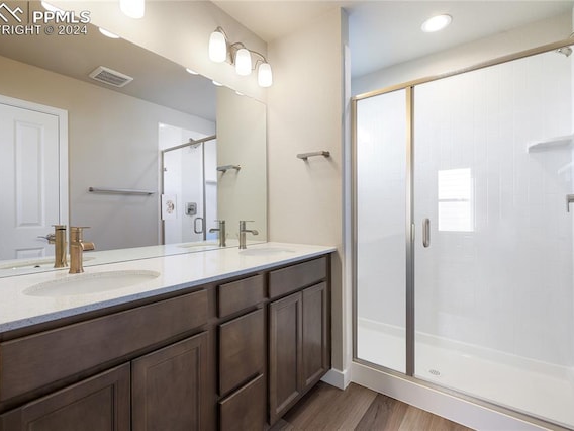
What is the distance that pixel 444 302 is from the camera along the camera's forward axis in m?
2.30

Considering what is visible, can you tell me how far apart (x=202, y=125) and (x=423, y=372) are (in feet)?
7.10

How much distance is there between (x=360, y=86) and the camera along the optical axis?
2.78 m

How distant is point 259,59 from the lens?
2.14 meters

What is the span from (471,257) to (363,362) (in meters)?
1.18

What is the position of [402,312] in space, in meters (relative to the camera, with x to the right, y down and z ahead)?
(0.99, 0.83, 2.40)

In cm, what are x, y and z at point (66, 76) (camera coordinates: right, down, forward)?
(-96, -60, 122)

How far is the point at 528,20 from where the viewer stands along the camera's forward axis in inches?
76.5

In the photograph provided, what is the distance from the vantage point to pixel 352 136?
195 cm

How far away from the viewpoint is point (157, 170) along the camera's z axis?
152cm

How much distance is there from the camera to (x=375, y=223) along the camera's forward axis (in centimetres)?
245

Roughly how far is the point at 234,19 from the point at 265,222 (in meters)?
1.44

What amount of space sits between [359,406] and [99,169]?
191 cm

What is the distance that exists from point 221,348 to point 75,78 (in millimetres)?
1332

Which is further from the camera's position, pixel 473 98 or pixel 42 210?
pixel 473 98

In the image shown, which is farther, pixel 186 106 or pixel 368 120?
pixel 368 120

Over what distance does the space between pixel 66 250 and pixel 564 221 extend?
2.81 m

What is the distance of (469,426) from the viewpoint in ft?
4.92

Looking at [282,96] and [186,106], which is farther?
[282,96]

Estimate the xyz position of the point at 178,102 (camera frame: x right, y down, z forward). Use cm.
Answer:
(-64, -66, 164)

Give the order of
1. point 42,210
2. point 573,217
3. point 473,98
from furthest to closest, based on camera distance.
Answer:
point 473,98 → point 573,217 → point 42,210

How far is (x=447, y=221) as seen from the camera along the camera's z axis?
2264mm

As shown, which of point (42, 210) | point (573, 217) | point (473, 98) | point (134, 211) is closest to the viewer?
point (42, 210)
